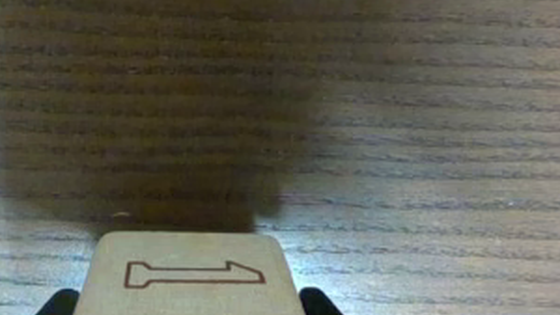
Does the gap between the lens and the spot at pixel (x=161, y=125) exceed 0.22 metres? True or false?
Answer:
false
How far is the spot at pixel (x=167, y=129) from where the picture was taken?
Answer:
0.107 metres
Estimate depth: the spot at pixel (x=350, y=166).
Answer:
0.115 metres
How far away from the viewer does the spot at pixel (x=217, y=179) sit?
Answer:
0.111 metres
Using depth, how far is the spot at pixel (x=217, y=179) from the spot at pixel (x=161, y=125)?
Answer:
0.014 metres
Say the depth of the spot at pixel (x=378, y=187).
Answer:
0.117 metres
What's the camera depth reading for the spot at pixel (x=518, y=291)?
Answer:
0.128 metres
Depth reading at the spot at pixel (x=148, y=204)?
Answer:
0.110 metres
